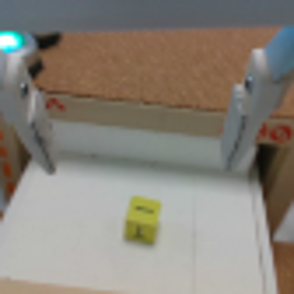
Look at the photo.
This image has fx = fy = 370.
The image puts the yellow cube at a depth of 38.6 centimetres.
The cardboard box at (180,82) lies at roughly 44.9 centimetres from the camera.
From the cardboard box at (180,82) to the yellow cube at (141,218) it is 17.3 centimetres.
